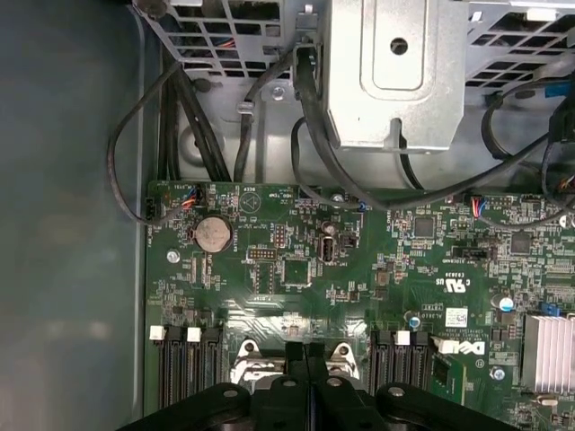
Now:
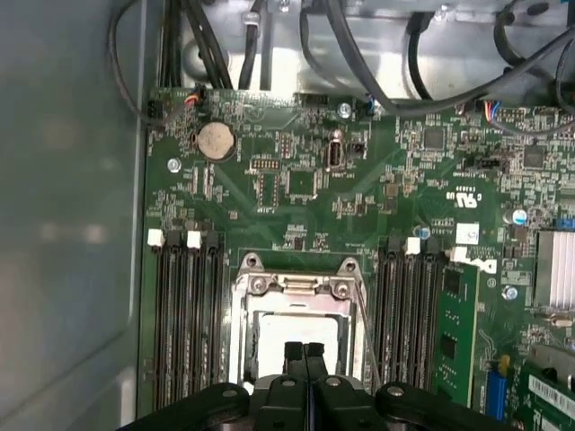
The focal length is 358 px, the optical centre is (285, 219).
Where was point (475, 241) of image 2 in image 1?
[464, 324]
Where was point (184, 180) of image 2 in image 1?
[183, 270]
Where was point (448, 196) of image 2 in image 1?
[438, 282]
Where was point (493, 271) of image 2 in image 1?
[481, 352]
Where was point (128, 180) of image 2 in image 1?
[129, 278]
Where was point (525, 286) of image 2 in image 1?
[512, 366]
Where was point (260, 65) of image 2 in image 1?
[255, 151]
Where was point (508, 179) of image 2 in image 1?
[496, 264]
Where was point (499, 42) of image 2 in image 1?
[486, 138]
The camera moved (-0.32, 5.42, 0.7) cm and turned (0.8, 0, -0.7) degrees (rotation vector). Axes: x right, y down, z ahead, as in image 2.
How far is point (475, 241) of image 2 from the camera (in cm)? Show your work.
In image 1: (464, 324)
Lens distortion: small
With the camera's turn undone = (464, 324) rotated by (-0.8, 0, 0.7) degrees = (463, 332)
Parallax in y = 332 − 241 = 91 px
Pixels from centre = 332 − 219 = 113 px
Depth = (focal length × move down − pixels from centre × move ahead) ÷ parallax = (358 × 5.42 − 113 × 0.7) ÷ 91 = (1940.36 − 79.1) ÷ 91 = 1861.26 ÷ 91 = 20.5 cm
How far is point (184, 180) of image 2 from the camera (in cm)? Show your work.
In image 1: (183, 270)
Lens distortion: small
With the camera's turn undone = (183, 270) rotated by (-0.8, 0, 0.7) degrees = (182, 274)
Parallax in y = 274 − 180 = 94 px
Pixels from centre = 274 − 219 = 55 px
Depth = (focal length × move down − pixels from centre × move ahead) ÷ parallax = (358 × 5.42 − 55 × 0.7) ÷ 94 = (1940.36 − 38.5) ÷ 94 = 1901.86 ÷ 94 = 20.2 cm
